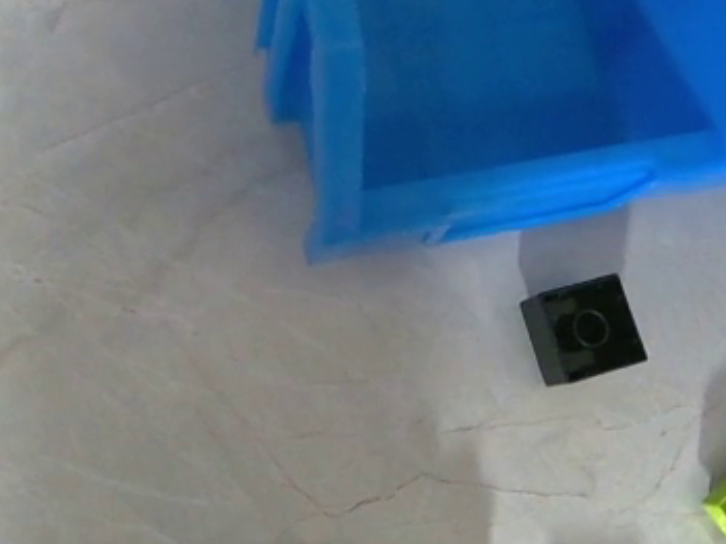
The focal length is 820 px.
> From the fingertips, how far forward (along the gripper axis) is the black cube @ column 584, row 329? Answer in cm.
about 16.4cm
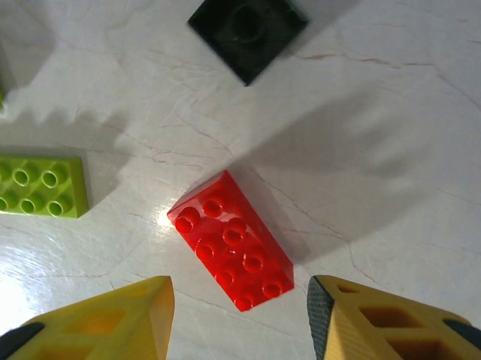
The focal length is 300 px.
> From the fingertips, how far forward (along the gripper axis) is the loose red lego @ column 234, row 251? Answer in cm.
about 4.0cm
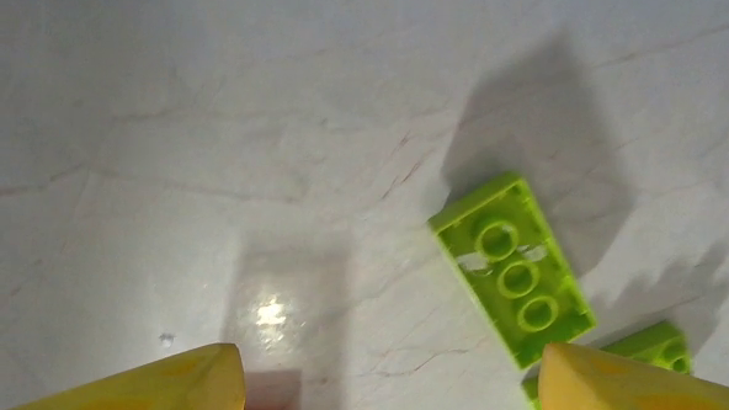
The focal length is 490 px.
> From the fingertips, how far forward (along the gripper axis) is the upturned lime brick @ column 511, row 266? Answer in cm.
about 5.9cm
